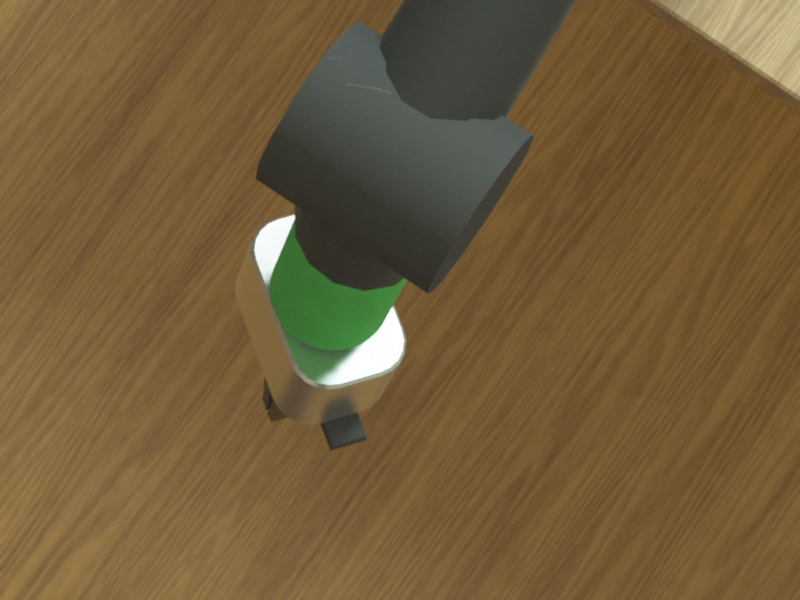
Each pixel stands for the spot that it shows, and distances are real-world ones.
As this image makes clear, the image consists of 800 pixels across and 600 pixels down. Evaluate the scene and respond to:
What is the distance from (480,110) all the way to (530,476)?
134.7 centimetres

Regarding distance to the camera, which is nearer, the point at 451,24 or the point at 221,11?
the point at 451,24

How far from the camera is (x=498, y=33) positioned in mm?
1112

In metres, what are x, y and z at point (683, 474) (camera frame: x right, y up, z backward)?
(0.240, -0.147, -2.449)

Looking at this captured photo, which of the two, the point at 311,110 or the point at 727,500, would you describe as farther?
the point at 727,500

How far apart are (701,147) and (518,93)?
1.372 meters

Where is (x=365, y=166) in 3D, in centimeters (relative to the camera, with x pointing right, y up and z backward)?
(-1.3, 5.1, -111.4)

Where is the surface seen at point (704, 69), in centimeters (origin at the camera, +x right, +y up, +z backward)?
(26.3, 19.9, -250.3)

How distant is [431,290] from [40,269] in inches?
53.66

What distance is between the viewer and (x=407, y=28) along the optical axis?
112.2 centimetres

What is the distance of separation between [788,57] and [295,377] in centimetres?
57.3

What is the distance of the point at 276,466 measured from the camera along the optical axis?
244.9 centimetres

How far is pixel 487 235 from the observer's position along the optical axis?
8.136ft

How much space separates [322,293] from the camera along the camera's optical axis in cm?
122.0

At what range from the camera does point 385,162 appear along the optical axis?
1.112 m

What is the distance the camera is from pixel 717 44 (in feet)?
5.720

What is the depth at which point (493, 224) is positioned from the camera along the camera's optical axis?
97.69 inches

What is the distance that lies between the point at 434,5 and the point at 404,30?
0.053 ft

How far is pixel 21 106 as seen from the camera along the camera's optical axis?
98.27 inches

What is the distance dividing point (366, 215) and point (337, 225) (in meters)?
0.020

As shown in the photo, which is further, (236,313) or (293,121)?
(236,313)
